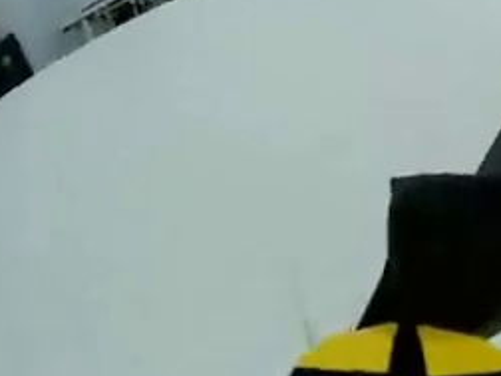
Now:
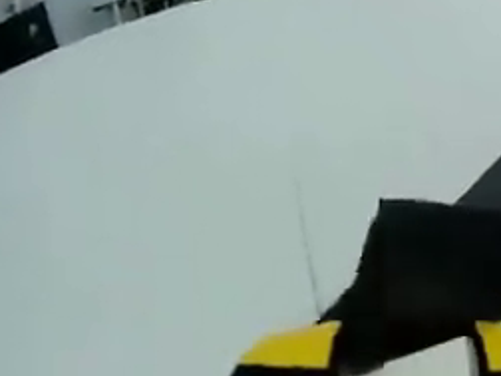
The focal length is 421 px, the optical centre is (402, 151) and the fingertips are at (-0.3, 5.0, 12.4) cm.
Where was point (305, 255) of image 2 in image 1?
[312, 254]
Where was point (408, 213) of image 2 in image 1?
[427, 189]
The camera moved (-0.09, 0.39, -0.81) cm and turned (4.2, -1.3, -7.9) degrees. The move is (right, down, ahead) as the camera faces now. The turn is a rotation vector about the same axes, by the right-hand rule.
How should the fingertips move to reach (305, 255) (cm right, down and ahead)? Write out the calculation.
Same point in image 1: (312, 254)
Lens distortion: too large to triangulate
Estimated depth ≈ 19.4 cm
Right of the camera ≈ -4.7 cm
Down from the camera ≈ 5.0 cm
From the fingertips = (right, down, depth) − fingertips = (-4.7, 5.0, 19.4) − (-0.3, 5.0, 12.4) = (-4.4, 0.0, 7.0) cm
If I closed now, would that point be between the fingertips? no
